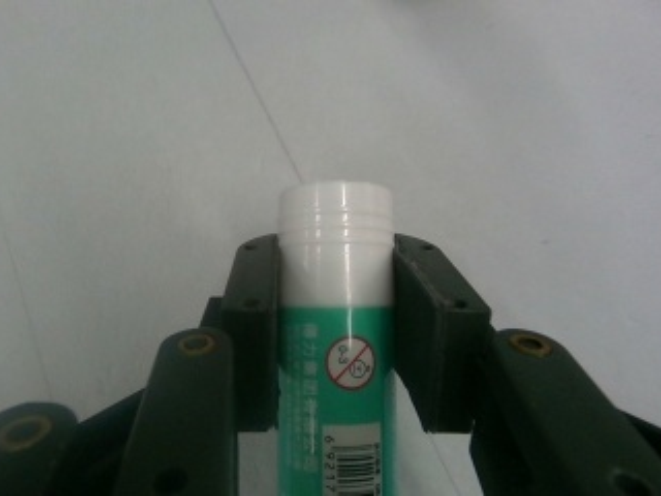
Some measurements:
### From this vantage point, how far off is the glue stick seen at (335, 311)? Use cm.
8.5 centimetres

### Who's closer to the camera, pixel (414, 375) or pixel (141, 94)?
pixel (414, 375)

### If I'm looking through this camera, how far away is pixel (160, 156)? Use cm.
13.9 centimetres

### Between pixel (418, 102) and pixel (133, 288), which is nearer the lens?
pixel (133, 288)

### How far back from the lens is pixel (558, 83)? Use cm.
15.7 centimetres

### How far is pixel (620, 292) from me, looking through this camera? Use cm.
13.8 centimetres

